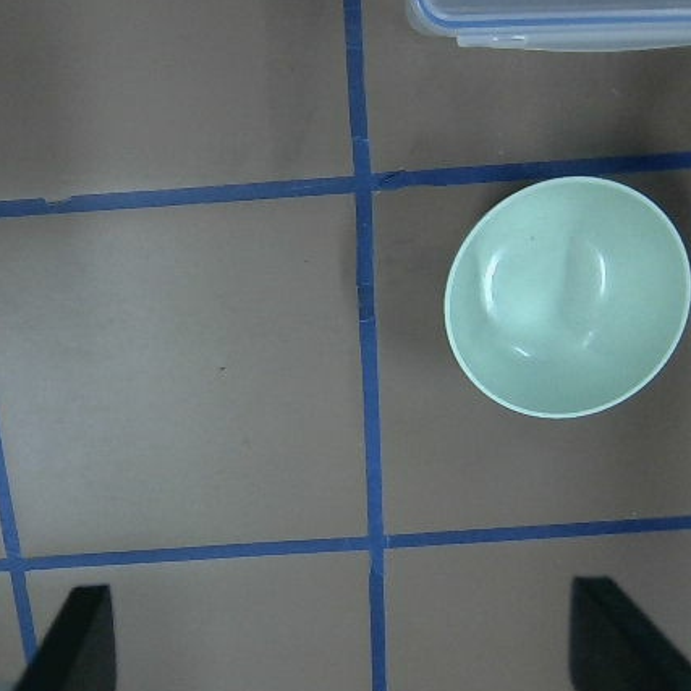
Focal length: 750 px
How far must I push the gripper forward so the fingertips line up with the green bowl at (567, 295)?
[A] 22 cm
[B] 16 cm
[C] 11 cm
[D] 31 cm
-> [D]
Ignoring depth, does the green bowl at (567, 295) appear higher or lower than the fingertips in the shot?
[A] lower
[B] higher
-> [B]
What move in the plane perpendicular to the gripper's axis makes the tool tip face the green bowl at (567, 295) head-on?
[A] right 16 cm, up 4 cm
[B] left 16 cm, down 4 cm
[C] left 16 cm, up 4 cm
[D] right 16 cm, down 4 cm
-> [A]
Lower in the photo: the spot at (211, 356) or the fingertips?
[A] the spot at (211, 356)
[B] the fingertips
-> [B]
